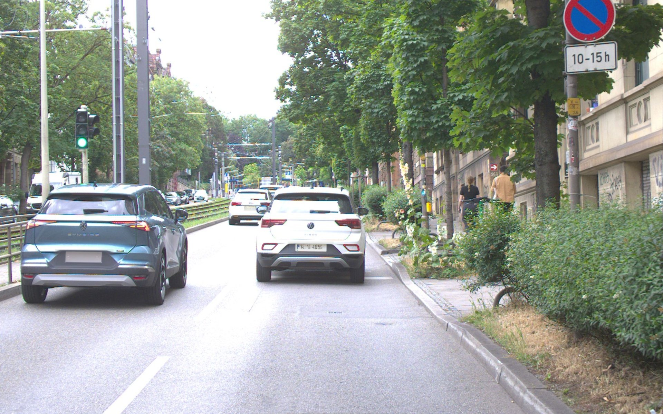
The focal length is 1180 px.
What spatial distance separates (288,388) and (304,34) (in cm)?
3484

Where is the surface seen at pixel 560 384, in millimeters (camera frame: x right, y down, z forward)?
(1623, 1271, 8310)

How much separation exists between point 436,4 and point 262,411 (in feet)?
44.5

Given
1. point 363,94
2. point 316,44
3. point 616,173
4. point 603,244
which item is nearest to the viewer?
point 603,244

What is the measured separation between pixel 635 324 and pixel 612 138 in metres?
16.1

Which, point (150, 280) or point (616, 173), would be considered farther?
point (616, 173)

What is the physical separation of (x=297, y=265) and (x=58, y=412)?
10.2 metres

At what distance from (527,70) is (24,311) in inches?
285

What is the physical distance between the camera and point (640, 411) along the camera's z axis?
23.1ft

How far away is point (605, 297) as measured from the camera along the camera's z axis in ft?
21.7

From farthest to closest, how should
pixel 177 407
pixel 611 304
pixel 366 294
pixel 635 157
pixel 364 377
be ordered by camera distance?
pixel 635 157 > pixel 366 294 > pixel 364 377 > pixel 177 407 > pixel 611 304

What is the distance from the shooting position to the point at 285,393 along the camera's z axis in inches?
352

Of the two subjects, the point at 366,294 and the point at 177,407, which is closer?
the point at 177,407

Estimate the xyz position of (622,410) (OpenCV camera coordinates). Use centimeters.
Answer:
(177, 124, 715)

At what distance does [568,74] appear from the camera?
10468 millimetres

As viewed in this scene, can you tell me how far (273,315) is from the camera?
47.7ft

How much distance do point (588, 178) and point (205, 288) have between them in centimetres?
860

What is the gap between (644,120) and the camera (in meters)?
19.6

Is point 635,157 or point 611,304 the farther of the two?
point 635,157

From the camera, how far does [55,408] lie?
8282 millimetres

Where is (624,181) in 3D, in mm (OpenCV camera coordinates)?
(5142, -364, 20602)

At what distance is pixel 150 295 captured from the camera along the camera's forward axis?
47.4 feet

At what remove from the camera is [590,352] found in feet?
29.6
